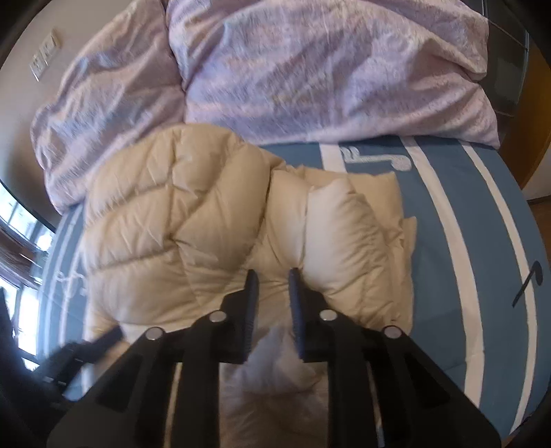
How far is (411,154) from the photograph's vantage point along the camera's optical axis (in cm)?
24.6

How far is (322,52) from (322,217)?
22.3 cm

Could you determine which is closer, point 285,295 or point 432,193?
point 285,295

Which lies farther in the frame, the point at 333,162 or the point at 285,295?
the point at 333,162

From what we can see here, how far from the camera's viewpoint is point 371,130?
25.2 centimetres

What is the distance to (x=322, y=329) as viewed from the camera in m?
0.071

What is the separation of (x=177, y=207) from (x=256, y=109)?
8.96 inches

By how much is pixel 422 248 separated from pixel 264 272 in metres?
0.181

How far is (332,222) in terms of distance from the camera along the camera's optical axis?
0.298 ft

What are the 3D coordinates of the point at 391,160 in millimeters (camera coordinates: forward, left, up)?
(249, -160, 87)

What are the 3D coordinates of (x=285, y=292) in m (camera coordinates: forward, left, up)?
(0.108, -0.006, -0.036)

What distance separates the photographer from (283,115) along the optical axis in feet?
0.875

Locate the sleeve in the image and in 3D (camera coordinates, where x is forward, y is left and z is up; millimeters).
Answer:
[341,234], at (89, -29, -5)

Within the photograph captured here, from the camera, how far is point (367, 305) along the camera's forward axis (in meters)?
0.081

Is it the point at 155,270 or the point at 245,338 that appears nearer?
the point at 245,338

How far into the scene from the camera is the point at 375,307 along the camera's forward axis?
0.264 feet

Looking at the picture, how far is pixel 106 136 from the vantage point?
30.3cm

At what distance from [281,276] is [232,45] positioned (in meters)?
0.278
